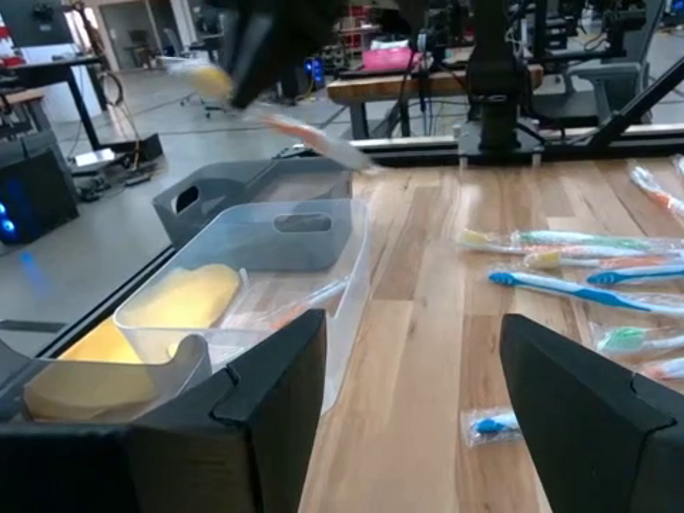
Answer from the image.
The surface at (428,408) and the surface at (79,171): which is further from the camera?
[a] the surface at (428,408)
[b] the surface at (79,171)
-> b
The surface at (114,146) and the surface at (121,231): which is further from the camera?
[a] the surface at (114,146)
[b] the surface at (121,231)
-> a
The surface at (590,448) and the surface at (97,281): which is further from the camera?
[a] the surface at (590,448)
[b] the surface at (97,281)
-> b
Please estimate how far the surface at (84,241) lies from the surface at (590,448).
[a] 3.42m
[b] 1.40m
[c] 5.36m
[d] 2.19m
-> a
